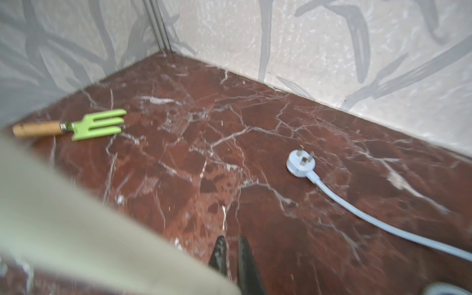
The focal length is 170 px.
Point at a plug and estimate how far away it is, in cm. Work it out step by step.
Position in the image: (300, 161)
Endpoints: (294, 175), (306, 152)
Size in pixels = sqrt((306 - 294)^2 + (175 - 152)^2) = 26 px
Actual size: about 3.8 cm
Distance = focal length * actual size / size in pixels = 170 * 3.8 / 26 = 24.8 cm
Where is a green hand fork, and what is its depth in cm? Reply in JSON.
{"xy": [97, 125], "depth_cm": 33.8}
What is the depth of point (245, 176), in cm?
25.1
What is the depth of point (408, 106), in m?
0.287
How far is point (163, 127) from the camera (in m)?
0.329
